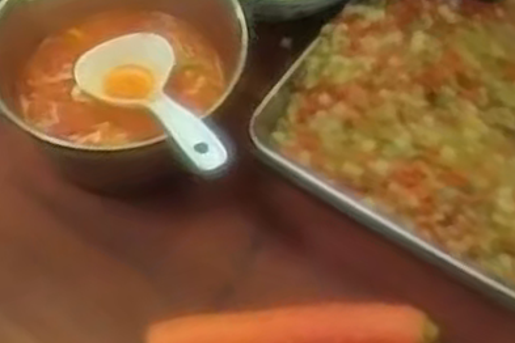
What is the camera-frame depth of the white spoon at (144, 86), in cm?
64.9
